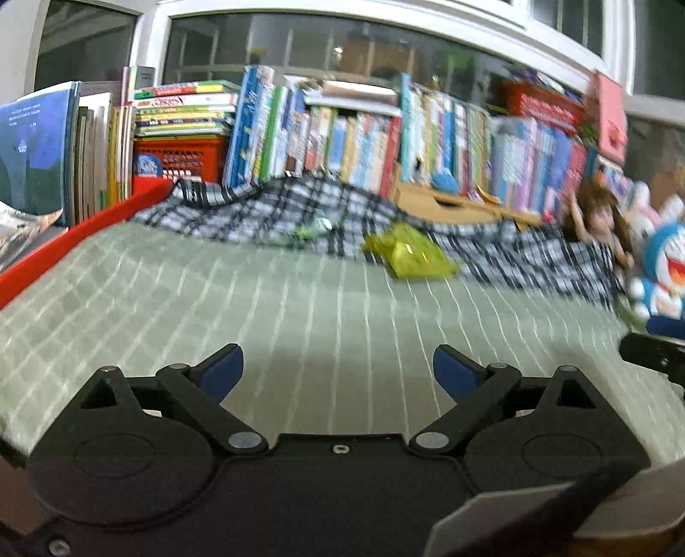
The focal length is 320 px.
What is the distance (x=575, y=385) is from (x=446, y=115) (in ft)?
2.324

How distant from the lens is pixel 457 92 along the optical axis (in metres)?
0.808

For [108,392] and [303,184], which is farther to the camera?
[303,184]

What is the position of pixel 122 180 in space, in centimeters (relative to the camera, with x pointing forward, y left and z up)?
(54.4, 45.7, 18.9)

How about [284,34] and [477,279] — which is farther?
[284,34]

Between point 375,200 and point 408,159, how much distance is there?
128 millimetres

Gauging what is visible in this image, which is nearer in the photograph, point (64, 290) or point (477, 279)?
point (64, 290)

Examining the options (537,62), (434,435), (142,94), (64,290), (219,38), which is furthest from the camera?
(219,38)

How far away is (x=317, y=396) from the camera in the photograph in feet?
0.810

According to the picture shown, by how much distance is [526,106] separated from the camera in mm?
612

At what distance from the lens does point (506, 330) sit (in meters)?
0.368

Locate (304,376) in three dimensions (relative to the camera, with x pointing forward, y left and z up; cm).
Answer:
(26.3, 3.0, -9.0)

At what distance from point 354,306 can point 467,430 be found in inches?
11.81

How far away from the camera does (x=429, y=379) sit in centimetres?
28.3

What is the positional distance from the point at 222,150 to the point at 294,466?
66.7 cm

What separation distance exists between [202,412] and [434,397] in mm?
240

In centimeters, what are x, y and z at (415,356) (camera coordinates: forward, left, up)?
(30.8, -7.4, -8.6)

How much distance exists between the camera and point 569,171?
63.7 centimetres

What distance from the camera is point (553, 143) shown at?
0.617 meters

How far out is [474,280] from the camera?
0.482 meters

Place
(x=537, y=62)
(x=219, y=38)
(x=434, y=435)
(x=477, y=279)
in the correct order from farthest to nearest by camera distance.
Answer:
1. (x=219, y=38)
2. (x=537, y=62)
3. (x=477, y=279)
4. (x=434, y=435)

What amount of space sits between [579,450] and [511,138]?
0.734m

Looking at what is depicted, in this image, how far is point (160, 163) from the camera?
0.597 meters
